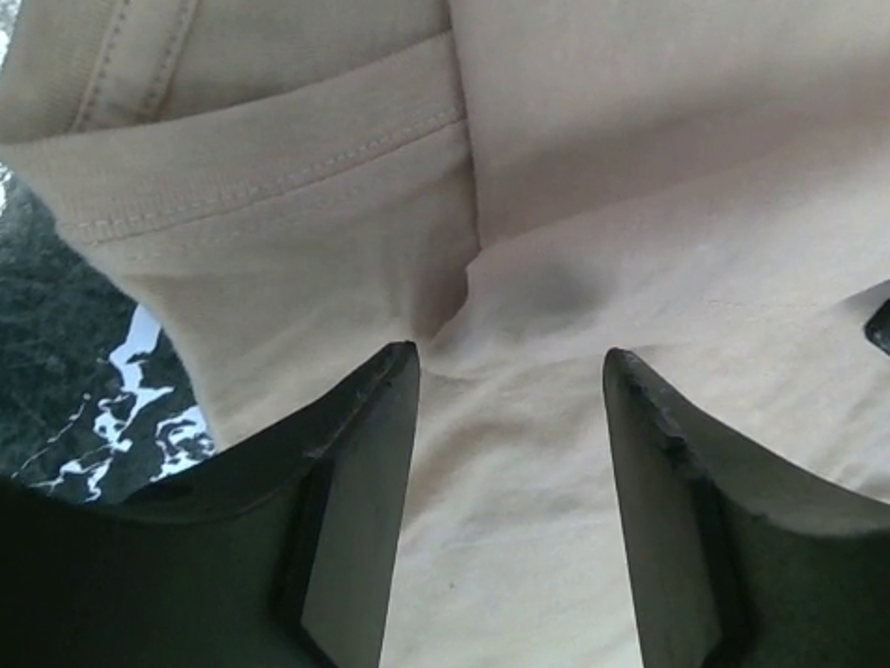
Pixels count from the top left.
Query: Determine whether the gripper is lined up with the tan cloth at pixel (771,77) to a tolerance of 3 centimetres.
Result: No
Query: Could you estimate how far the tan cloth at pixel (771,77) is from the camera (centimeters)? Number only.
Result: 16.1
